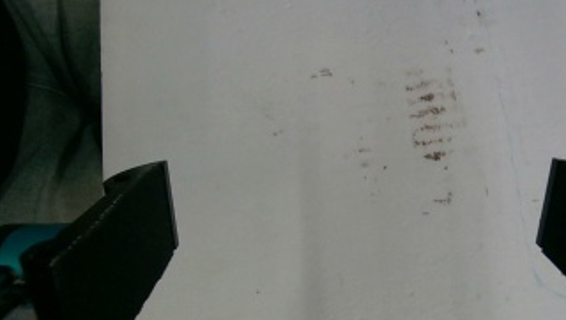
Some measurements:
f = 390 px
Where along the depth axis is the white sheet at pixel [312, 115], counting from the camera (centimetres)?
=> Depth: 28.3 centimetres.
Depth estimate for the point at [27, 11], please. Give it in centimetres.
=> Roughly 37.4 centimetres.
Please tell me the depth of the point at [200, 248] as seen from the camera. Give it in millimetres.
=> Estimated at 272 millimetres.
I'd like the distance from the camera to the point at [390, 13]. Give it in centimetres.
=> The point at [390, 13] sits about 29.3 centimetres away.
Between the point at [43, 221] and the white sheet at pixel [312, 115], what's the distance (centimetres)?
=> The distance is about 24.1 centimetres.
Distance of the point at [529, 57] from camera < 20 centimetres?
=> no
